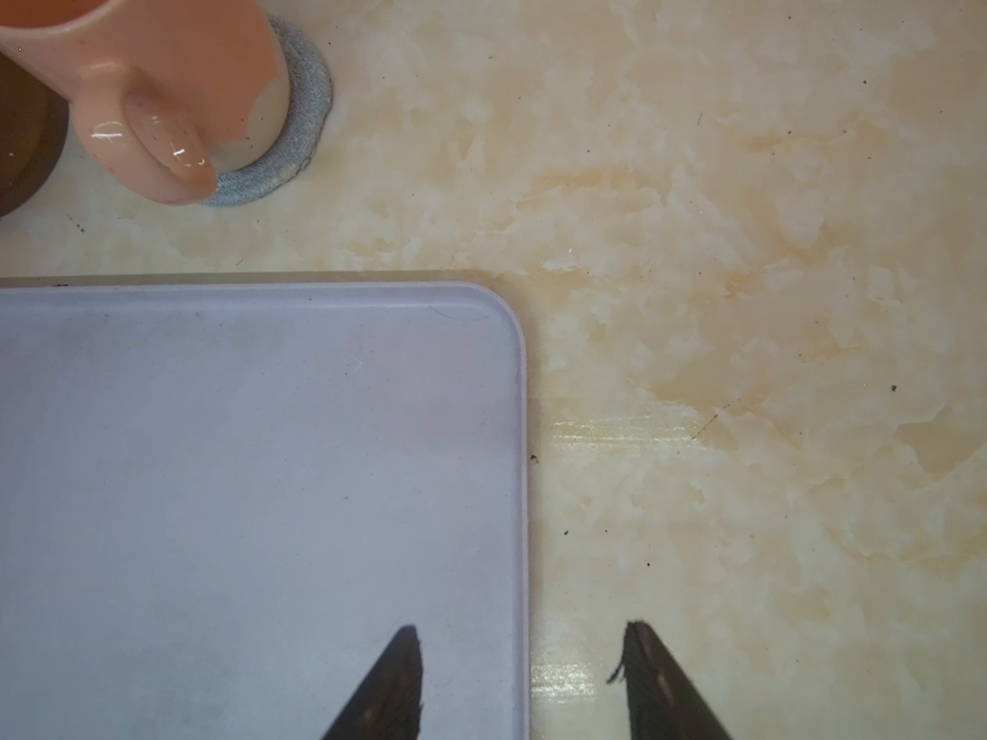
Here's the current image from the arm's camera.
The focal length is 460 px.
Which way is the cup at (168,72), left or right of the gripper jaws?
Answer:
left
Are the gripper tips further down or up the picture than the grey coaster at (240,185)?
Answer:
down
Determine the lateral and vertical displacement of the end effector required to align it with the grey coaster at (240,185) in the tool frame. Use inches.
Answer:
left: 5.7 inches, up: 2.7 inches
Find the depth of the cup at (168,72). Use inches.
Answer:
about 6.9 inches
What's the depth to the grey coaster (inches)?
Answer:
about 9.6 inches
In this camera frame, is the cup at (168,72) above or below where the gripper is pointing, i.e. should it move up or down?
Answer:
up
